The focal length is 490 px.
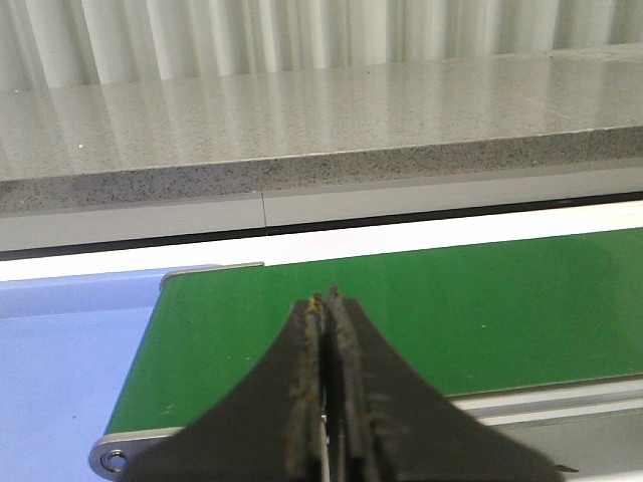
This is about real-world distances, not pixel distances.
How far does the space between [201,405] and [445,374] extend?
0.425ft

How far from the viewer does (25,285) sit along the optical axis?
438 mm

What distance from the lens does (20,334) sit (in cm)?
42.1

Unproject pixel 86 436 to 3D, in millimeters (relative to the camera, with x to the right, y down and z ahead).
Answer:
(-153, 140, 326)

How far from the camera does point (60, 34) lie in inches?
38.47

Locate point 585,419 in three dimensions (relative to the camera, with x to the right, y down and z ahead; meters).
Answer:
(0.135, 0.102, 0.257)

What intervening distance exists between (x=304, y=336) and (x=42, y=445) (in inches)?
12.57

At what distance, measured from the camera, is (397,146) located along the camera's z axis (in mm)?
542

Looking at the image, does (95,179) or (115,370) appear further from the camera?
(95,179)

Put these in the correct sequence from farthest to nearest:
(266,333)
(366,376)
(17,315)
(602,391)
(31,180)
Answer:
(31,180) → (17,315) → (266,333) → (602,391) → (366,376)

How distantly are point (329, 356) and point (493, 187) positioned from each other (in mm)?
520

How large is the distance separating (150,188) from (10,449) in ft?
0.93

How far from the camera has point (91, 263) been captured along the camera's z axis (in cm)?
52.8

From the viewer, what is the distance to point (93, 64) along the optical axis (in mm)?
1006

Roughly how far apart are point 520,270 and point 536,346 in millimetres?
81

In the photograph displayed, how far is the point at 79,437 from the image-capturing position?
0.33m

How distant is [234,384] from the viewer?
0.27 metres

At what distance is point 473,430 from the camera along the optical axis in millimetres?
61

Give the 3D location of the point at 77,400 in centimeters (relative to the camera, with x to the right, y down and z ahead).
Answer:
(-17.3, 12.7, 35.5)

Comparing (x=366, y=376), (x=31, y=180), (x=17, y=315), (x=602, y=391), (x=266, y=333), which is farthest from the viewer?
(x=31, y=180)

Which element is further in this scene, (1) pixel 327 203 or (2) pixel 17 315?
(1) pixel 327 203

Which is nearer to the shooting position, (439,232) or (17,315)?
(17,315)

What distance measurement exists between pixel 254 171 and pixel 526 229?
0.30m
